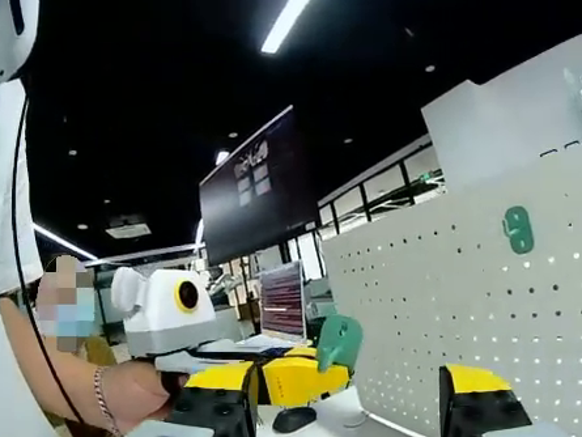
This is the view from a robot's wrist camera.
Q1. How much more distant than the dark hanging screen at (260, 177) is the spot at pixel (535, 149)?
A1. 88.8 cm.

Q2. Estimate depth: the spot at pixel (549, 156).
A2. 15.3 cm.

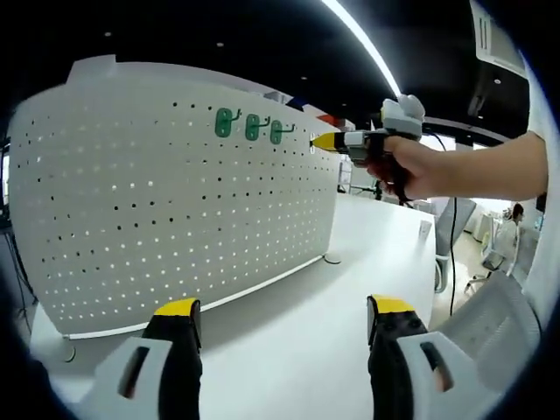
Q3. How much more distant than the mounting plate at (176, 201) is the white desk at (351, 289)?
A3. 16.9 cm.

Q4. Estimate depth: the spot at pixel (426, 278).
A4. 40.4 cm.

